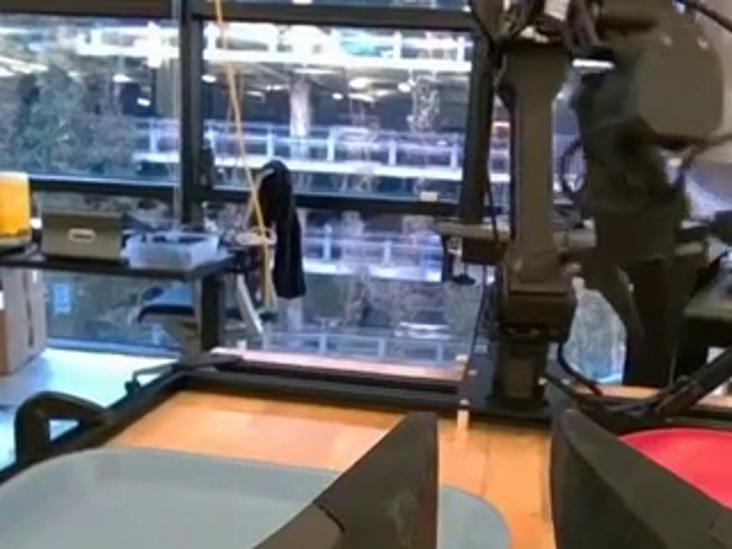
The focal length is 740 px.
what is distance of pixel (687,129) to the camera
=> 0.460 m
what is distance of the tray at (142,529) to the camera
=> 0.514 m
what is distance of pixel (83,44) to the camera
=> 3.330 m
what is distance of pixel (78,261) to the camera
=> 2.032 m
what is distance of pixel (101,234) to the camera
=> 2.048 m
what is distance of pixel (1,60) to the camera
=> 3.384 m
